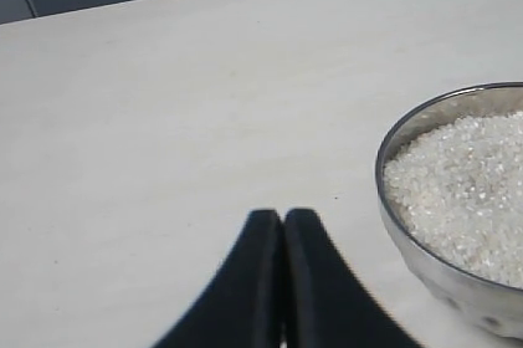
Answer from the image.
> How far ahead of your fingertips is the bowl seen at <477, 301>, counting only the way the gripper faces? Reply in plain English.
4 in.
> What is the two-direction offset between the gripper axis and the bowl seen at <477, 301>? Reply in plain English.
The move is 3 in right and 3 in down.
